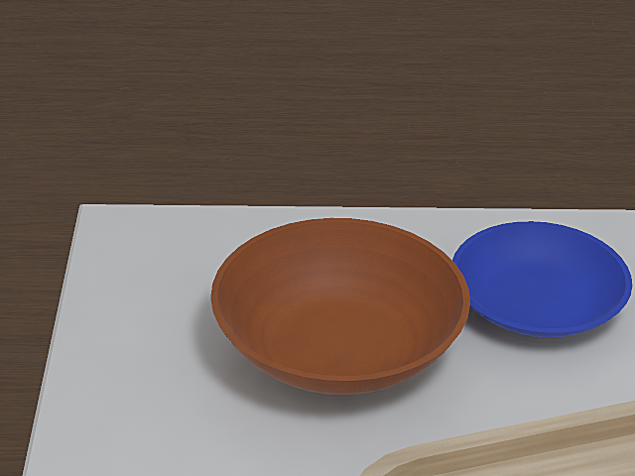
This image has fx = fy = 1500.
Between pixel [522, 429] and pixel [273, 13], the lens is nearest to pixel [522, 429].
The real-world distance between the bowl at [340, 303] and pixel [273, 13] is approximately 1588mm.
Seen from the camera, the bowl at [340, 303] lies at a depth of 695mm.
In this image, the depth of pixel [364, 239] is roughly 700mm.
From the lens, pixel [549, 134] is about 1982mm away.
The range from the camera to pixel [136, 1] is 2261mm.
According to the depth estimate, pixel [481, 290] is 703mm from the camera.
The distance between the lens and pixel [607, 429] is 624mm.
